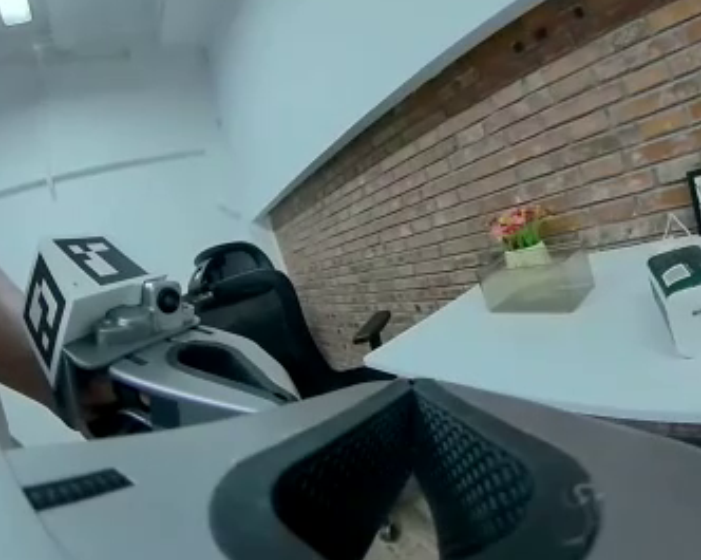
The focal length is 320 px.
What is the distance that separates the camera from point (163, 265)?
7.679 ft

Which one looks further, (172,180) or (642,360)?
(172,180)

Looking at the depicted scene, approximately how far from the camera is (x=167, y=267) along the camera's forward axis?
2.355 meters

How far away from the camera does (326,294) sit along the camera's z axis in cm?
222.3

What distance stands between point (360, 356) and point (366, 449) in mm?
2085

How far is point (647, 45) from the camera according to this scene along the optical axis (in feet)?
1.341

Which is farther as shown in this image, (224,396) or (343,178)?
(343,178)

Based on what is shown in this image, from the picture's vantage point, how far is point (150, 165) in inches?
91.52

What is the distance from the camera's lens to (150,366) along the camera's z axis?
174 millimetres

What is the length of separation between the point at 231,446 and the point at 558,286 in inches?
22.18

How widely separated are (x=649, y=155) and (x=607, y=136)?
0.385 ft

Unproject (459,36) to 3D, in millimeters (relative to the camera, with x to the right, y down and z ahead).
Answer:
(272, -656, 680)

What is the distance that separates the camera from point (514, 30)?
656 millimetres

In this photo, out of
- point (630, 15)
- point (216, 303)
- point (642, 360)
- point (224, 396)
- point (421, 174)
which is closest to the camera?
point (224, 396)

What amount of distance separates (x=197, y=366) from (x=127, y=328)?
2.08 inches

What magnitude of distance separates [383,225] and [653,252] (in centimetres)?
109.9

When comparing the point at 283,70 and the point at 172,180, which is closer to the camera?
the point at 283,70

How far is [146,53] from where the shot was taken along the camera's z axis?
2262mm

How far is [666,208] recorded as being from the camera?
519 millimetres

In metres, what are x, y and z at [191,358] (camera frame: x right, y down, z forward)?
(-0.108, 0.054, 0.214)

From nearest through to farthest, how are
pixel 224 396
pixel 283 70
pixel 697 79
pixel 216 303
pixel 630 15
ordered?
pixel 224 396, pixel 697 79, pixel 630 15, pixel 216 303, pixel 283 70

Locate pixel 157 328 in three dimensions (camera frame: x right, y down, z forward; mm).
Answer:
(-129, 34, 207)

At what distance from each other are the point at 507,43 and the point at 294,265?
6.978ft
